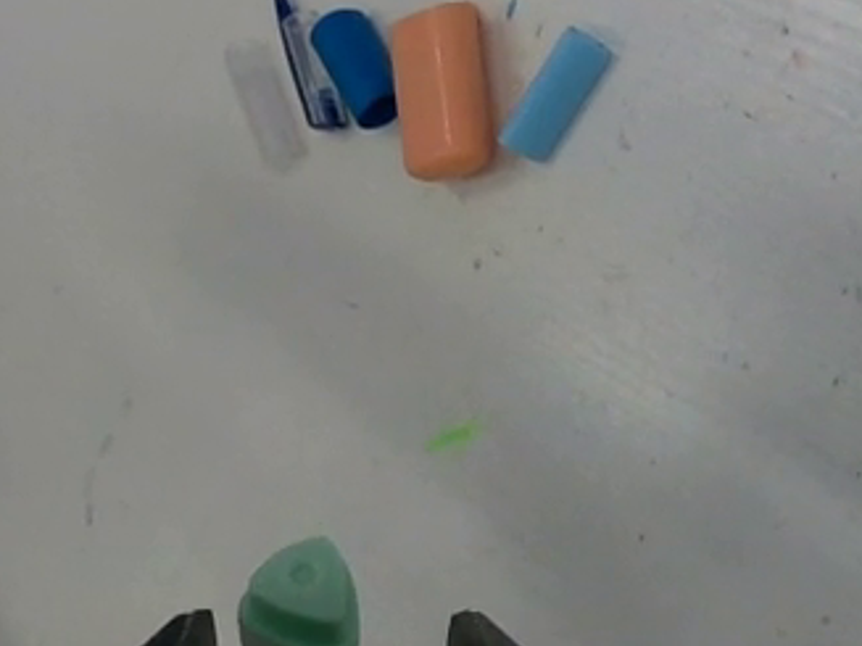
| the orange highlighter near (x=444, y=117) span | 4.1 cm |
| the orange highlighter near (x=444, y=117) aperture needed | 2.3 cm |
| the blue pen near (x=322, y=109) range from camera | 29.5 cm |
